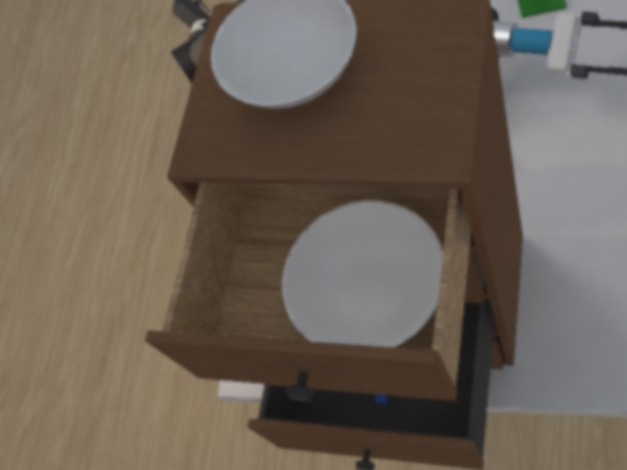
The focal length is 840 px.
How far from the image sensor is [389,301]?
95.0 centimetres

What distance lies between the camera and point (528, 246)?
1442mm

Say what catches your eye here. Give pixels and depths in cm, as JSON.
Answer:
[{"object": "bowl", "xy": [363, 275], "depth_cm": 97.2}]

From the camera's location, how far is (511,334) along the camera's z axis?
1.290 meters

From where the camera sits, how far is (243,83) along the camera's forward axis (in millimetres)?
932

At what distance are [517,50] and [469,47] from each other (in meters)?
0.608

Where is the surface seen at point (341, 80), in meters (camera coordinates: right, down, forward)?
(0.032, -0.169, 0.917)

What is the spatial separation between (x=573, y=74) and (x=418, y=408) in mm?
628

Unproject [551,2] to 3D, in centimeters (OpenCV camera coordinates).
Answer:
(47.3, -46.3, 163.1)

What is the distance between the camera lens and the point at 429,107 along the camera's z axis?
0.870m

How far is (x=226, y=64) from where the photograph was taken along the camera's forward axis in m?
0.933

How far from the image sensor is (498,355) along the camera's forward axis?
1.284m

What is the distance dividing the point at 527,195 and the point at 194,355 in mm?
810

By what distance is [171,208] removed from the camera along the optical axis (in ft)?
8.516
